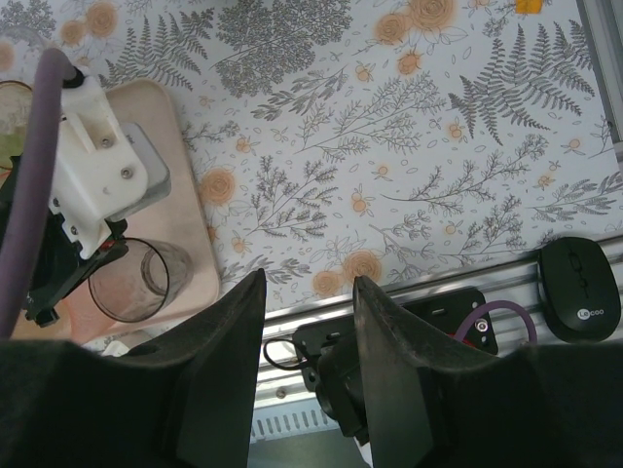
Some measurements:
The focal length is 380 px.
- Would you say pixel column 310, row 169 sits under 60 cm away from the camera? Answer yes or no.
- yes
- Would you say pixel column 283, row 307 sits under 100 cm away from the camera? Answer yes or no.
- yes
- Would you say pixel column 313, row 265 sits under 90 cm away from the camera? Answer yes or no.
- yes
